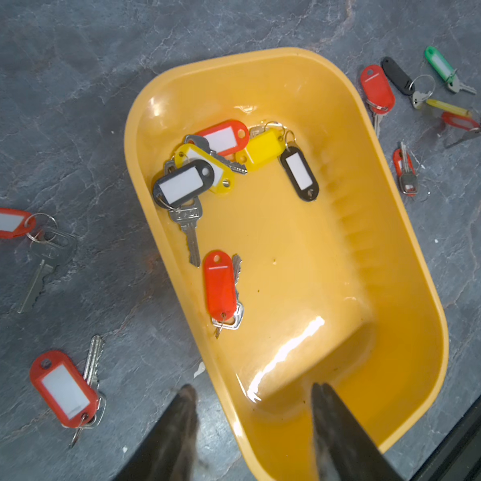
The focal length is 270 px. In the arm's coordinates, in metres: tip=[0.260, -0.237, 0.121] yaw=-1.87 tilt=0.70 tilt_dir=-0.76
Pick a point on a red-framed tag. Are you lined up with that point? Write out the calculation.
Red-framed tag: pixel (71, 398)
Spot straight below the gripper: (220, 357)
Gap right in the image ≈ -0.081 m
Gap up in the image ≈ -0.029 m
Image right, in the arm's axes = (cos(yaw), sin(yaw)) = (cos(-1.87), sin(-1.87)) = (-0.295, -0.956)
Image up, in the arm's axes = (-sin(yaw), cos(yaw)) = (0.956, -0.295)
Move = gap right · image right + gap up · image up = -0.081 · (-0.295, -0.956) + (-0.029) · (0.956, -0.295) = (-0.004, 0.086) m
Target = tip + move = (0.260, -0.237) + (-0.004, 0.086) = (0.256, -0.151) m
Length of the move = √((-0.004)² + 0.086²) = 0.086 m
Lined up (within 0.02 m)? 0.086 ≥ 0.02, so no
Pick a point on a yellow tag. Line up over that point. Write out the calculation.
Yellow tag: pixel (263, 149)
Spot straight below the gripper: (220, 357)
Gap right in the image ≈ 0.047 m
Gap up in the image ≈ 0.142 m
Image right, in the arm's axes = (cos(yaw), sin(yaw)) = (cos(-1.87), sin(-1.87)) = (-0.295, -0.956)
Image up, in the arm's axes = (-sin(yaw), cos(yaw)) = (0.956, -0.295)
Move = gap right · image right + gap up · image up = 0.047 · (-0.295, -0.956) + 0.142 · (0.956, -0.295) = (0.122, -0.087) m
Target = tip + move = (0.260, -0.237) + (0.122, -0.087) = (0.382, -0.324) m
Length of the move = √(0.122² + (-0.087)²) = 0.150 m
Lined up to begin with (within 0.02 m)? 0.150 ≥ 0.02, so no
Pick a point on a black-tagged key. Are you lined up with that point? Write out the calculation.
Black-tagged key: pixel (397, 75)
Spot straight below the gripper: (220, 357)
Gap right in the image ≈ 0.208 m
Gap up in the image ≈ 0.251 m
Image right, in the arm's axes = (cos(yaw), sin(yaw)) = (cos(-1.87), sin(-1.87)) = (-0.295, -0.956)
Image up, in the arm's axes = (-sin(yaw), cos(yaw)) = (0.956, -0.295)
Move = gap right · image right + gap up · image up = 0.208 · (-0.295, -0.956) + 0.251 · (0.956, -0.295) = (0.179, -0.273) m
Target = tip + move = (0.260, -0.237) + (0.179, -0.273) = (0.439, -0.510) m
Length of the move = √(0.179² + (-0.273)²) = 0.326 m
Lined up (within 0.02 m)? 0.326 ≥ 0.02, so no
